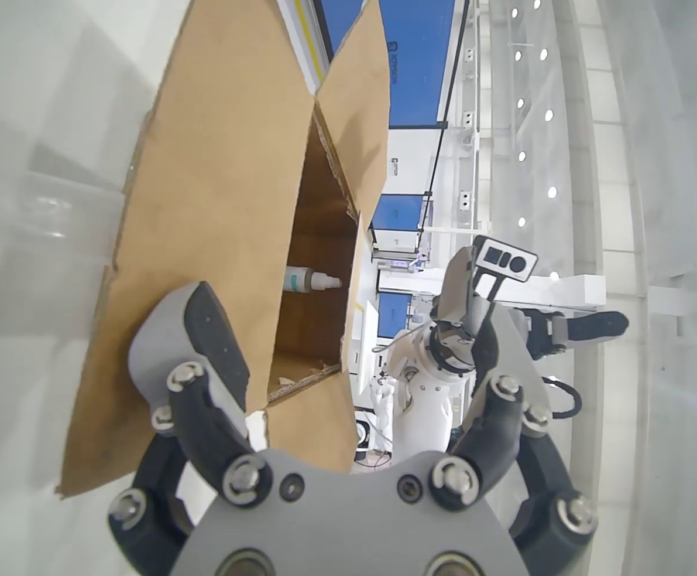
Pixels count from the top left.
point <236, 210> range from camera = 14.3 cm.
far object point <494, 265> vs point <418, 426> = Point <418, 426>.
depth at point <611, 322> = 19.7 cm.
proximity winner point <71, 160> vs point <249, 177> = Point <249, 177>.
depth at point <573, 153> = 480.7 cm.
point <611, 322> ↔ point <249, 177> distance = 26.9 cm.
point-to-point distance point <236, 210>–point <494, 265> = 27.3 cm.
